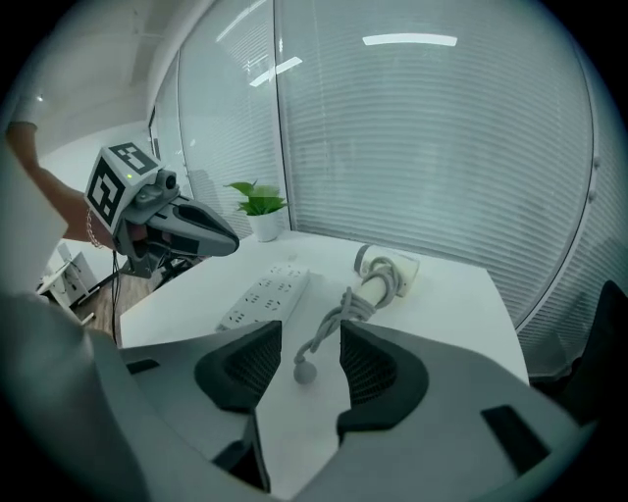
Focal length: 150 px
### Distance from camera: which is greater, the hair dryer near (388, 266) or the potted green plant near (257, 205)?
The potted green plant

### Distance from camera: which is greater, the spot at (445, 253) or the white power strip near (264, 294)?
The spot at (445, 253)

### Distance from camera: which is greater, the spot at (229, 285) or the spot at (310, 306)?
The spot at (229, 285)

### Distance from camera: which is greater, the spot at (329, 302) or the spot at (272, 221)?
The spot at (272, 221)

